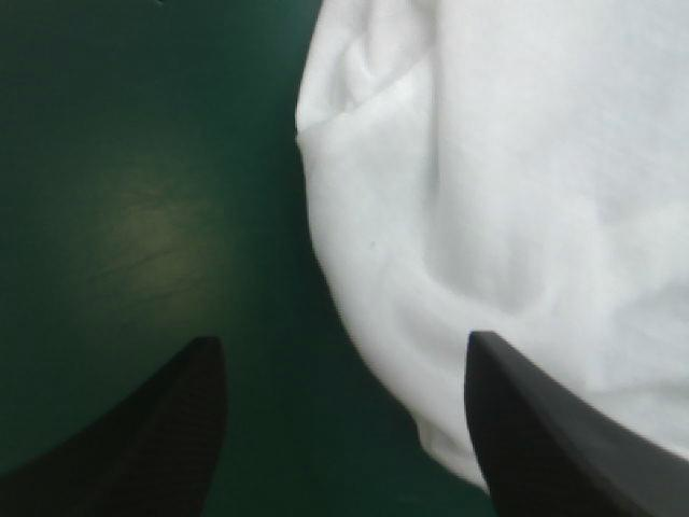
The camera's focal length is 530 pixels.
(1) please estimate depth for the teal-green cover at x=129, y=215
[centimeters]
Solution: approx. 16.3 cm
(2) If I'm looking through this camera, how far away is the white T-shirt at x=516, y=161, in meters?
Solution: approx. 0.156 m
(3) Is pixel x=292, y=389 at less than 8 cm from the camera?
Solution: no
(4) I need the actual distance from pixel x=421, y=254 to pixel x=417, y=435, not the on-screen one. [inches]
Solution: approx. 2.5 in
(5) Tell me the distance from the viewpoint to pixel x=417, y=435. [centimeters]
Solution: approx. 17.8 cm
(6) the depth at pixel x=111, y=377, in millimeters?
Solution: approx. 175 mm
